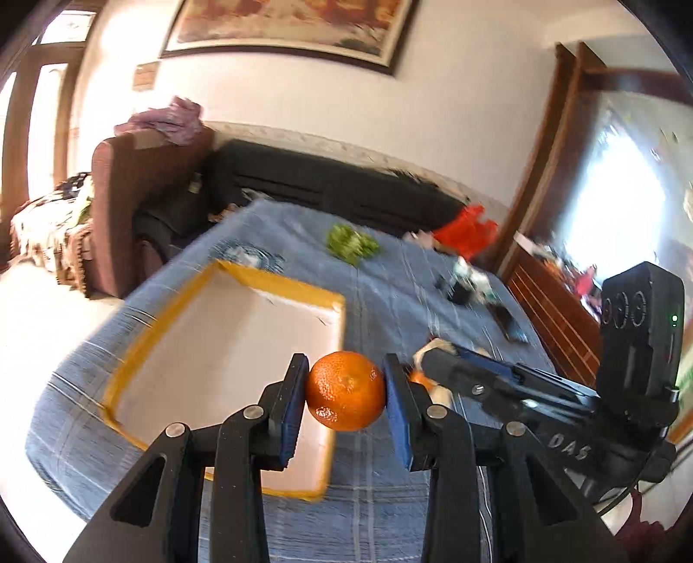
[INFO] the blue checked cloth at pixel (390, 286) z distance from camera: 0.571 meters
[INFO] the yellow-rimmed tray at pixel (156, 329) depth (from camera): 0.263 meters
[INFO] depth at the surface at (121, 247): 1.031 meters
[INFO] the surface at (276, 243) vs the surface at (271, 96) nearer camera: The surface at (276, 243)
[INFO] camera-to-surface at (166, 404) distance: 0.220 meters
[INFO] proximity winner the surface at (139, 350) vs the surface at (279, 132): The surface at (139, 350)
